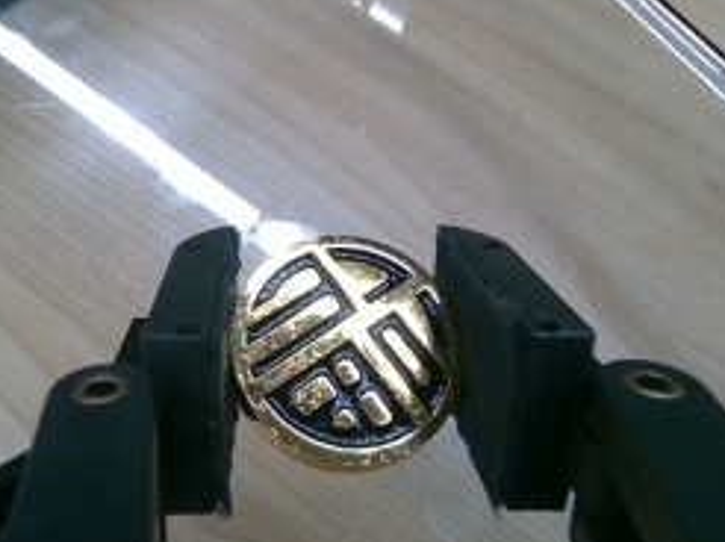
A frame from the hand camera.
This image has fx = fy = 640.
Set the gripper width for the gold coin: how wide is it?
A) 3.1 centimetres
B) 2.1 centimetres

A

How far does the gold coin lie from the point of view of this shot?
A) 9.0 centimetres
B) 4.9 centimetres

A

